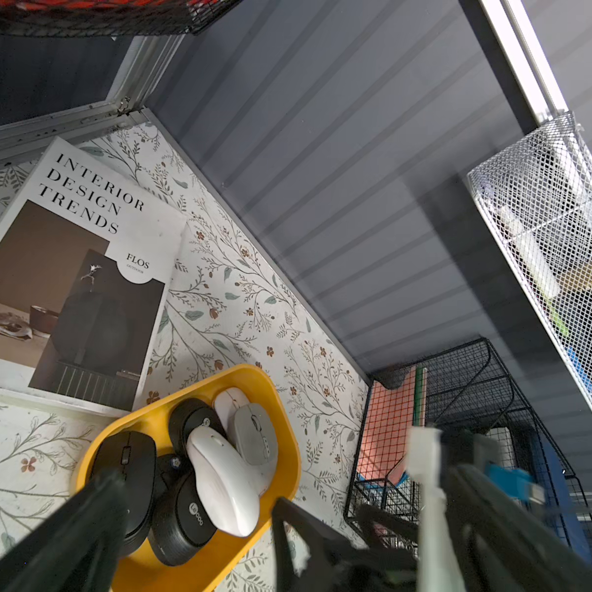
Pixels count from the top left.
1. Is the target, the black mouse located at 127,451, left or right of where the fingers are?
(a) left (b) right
a
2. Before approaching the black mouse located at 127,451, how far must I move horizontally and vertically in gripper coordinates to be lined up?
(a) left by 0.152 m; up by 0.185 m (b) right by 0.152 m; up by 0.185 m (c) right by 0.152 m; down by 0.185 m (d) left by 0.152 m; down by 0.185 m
d
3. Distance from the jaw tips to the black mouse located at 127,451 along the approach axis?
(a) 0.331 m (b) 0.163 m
b
